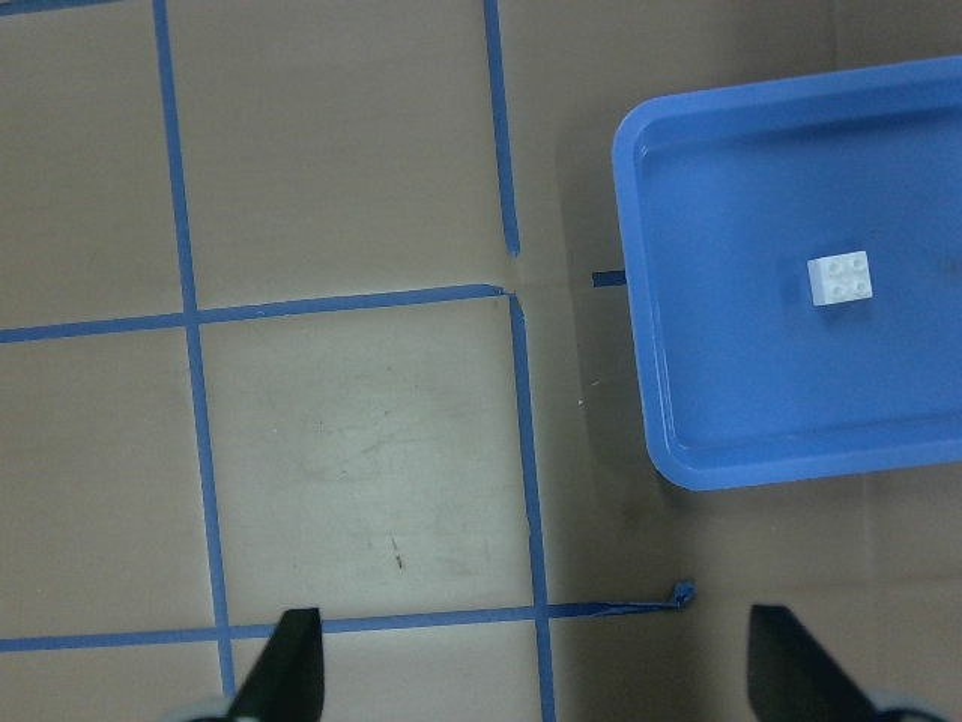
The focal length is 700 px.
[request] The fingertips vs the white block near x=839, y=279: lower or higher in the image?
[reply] lower
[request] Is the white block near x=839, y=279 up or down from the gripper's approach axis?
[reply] up
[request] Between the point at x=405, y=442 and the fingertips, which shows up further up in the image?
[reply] the point at x=405, y=442
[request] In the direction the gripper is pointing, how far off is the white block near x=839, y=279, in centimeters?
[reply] approx. 32.2 cm
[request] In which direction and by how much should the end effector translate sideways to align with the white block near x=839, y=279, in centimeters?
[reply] 22.9 cm to the right
